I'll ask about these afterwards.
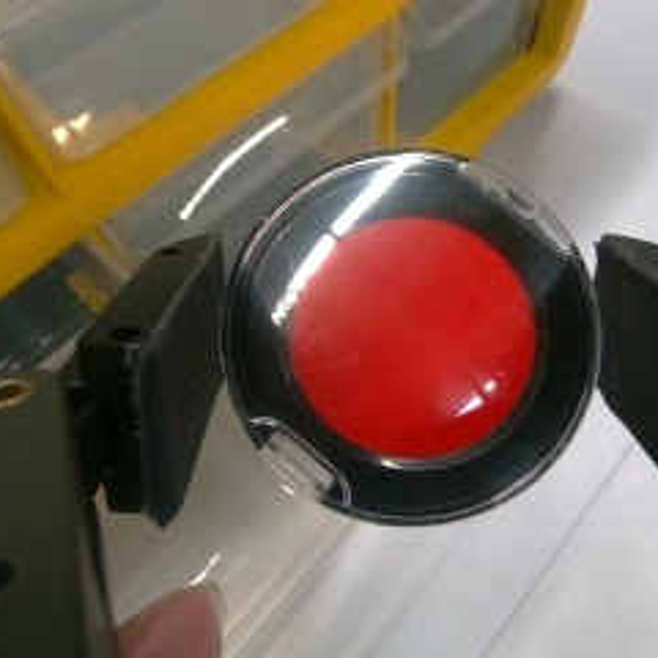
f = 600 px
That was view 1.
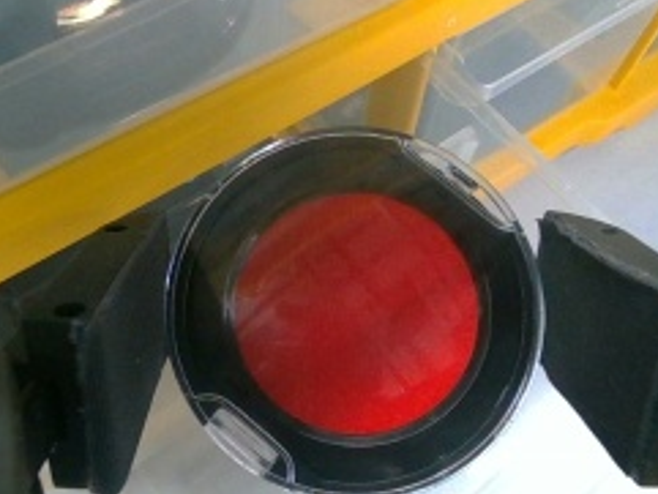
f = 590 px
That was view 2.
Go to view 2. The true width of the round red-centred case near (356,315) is 5.6 centimetres.
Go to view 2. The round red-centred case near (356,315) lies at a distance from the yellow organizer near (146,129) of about 5.1 centimetres.
